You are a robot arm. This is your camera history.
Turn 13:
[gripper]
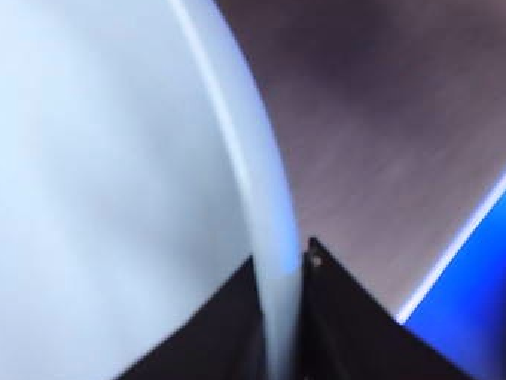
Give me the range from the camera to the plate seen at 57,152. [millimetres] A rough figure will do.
199 millimeters
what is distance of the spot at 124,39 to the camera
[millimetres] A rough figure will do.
167 millimeters
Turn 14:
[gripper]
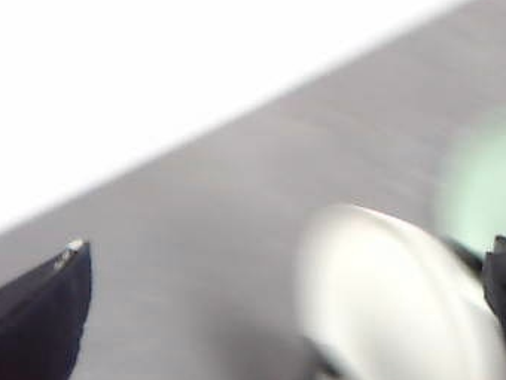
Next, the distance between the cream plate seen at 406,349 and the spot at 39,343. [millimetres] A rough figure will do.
451 millimeters
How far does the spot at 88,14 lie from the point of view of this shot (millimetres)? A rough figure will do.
777 millimeters
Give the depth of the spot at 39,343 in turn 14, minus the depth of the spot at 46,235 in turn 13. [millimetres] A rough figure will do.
-96 millimeters
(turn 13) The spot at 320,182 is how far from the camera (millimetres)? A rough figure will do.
288 millimeters
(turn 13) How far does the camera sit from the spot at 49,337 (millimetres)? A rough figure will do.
208 millimeters
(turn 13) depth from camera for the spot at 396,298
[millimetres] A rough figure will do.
274 millimeters
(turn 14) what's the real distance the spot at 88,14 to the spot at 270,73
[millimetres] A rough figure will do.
270 millimeters
